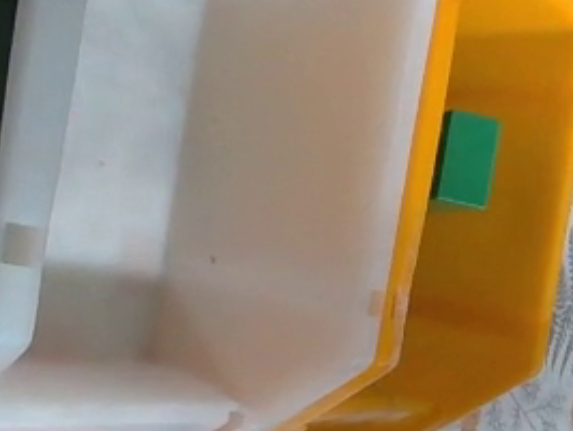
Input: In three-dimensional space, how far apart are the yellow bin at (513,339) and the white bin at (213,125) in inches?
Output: They're about 5.7 inches apart.
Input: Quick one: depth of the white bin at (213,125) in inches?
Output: It's about 10.5 inches away.
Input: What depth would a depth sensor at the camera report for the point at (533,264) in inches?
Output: The point at (533,264) sits about 12.6 inches away.
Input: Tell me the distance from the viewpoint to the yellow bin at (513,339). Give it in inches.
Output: That's 12.6 inches.
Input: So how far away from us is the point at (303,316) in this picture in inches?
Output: 9.2 inches or so.
